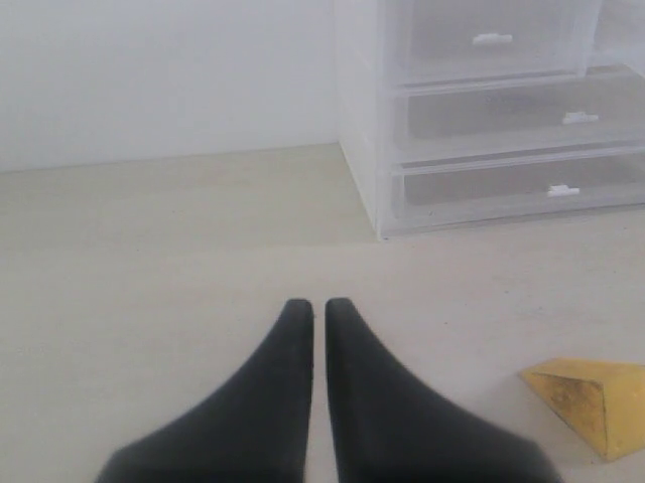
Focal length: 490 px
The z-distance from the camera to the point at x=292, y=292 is 426 mm.
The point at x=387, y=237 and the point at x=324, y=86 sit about 256 mm from each other.
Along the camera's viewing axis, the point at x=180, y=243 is 500 mm out.
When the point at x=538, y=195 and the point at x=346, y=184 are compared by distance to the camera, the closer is the point at x=538, y=195.
